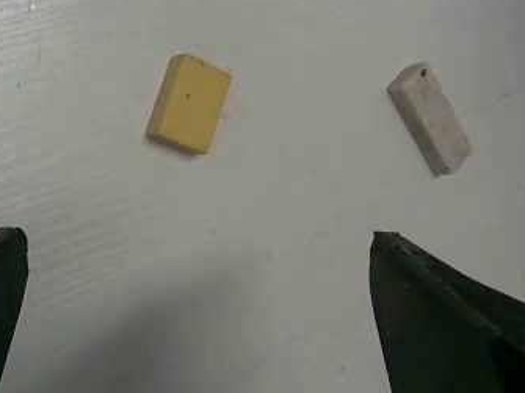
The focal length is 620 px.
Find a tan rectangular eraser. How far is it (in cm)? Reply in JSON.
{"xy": [414, 91], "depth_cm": 28.5}
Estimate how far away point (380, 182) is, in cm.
29.1
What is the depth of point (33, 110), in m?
0.21
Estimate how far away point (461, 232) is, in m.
0.32
